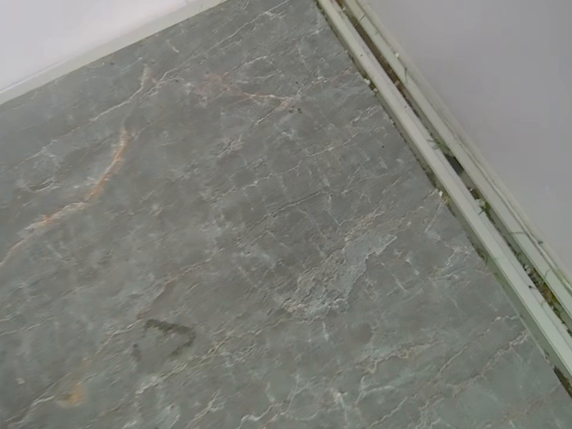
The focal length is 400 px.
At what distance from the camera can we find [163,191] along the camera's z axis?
339 mm

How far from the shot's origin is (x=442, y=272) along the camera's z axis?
29.1cm

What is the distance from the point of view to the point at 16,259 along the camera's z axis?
1.064 ft

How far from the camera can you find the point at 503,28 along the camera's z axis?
0.306 m

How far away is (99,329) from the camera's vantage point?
290mm

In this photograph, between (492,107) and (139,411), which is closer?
(139,411)

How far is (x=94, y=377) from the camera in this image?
0.902 ft

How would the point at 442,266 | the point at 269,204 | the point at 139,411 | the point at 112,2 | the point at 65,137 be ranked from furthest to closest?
the point at 112,2, the point at 65,137, the point at 269,204, the point at 442,266, the point at 139,411

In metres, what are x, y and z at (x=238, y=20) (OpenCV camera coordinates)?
(-0.050, -0.179, 0.420)

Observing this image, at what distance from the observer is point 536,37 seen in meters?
0.283

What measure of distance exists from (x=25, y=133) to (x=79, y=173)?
0.084 meters

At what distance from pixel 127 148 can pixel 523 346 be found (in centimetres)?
34.2

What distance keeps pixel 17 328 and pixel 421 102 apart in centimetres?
37.6

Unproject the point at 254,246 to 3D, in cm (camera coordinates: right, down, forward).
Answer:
(-2.5, 2.4, 31.1)

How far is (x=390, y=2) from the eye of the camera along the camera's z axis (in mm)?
406

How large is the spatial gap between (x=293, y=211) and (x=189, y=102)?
147 millimetres

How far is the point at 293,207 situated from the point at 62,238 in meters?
0.198

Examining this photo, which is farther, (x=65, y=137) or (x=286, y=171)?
(x=65, y=137)

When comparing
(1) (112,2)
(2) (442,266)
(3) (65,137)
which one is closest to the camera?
(2) (442,266)

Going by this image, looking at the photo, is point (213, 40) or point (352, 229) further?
point (213, 40)

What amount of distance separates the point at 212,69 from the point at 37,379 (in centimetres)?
29.3

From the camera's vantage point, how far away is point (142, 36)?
42.4 centimetres

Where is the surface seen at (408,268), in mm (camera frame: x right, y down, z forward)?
(87, 38, 294)
